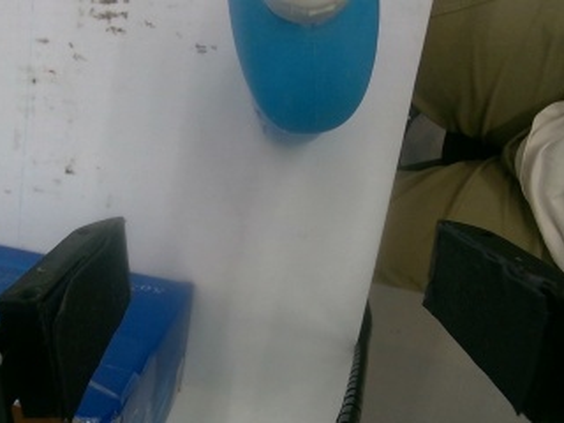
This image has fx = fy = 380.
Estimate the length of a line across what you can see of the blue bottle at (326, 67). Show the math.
True size ≈ 4.8 cm
Edge pixels: (242, 67), (372, 67)
Size in pixels = 372 − 242 = 130 px
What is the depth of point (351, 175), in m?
0.30
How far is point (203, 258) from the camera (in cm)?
31.4
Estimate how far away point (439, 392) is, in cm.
95.0
